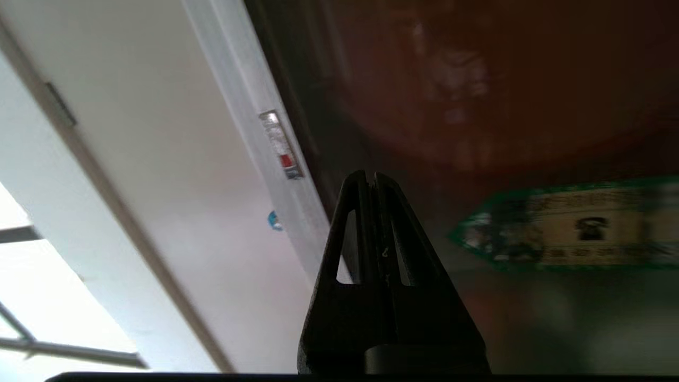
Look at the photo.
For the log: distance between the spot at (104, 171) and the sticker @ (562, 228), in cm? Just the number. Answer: 102.1
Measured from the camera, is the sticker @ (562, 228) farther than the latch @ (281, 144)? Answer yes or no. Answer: No
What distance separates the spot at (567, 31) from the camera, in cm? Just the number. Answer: 28.7
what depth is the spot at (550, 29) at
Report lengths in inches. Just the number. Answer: 11.4
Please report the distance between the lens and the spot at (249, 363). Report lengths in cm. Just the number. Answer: 114.5
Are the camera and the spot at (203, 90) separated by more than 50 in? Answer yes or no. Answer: No
